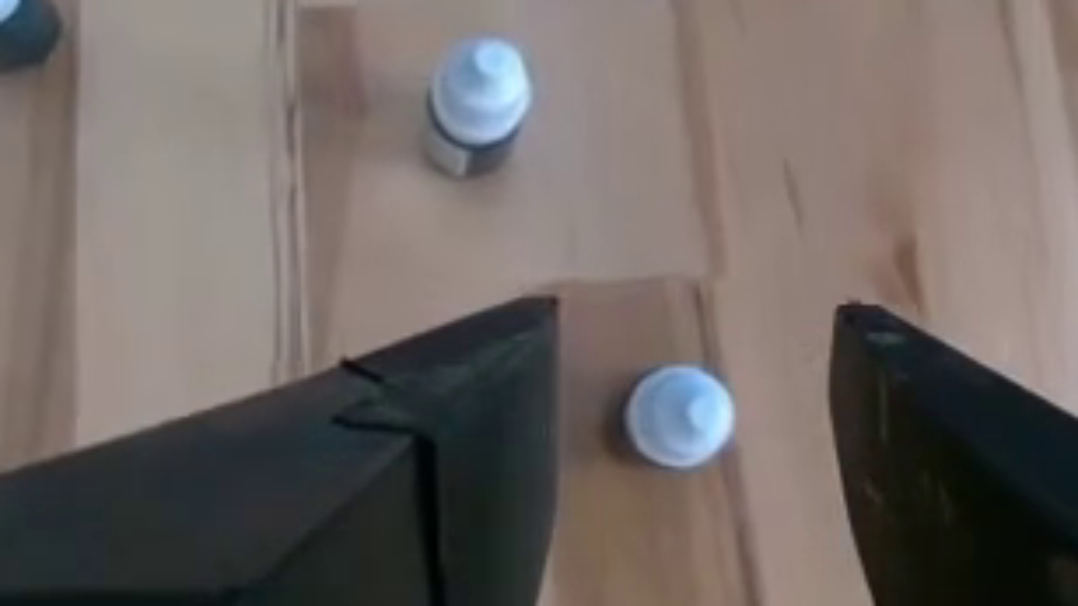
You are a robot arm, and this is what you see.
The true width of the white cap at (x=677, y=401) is 1.9 cm.
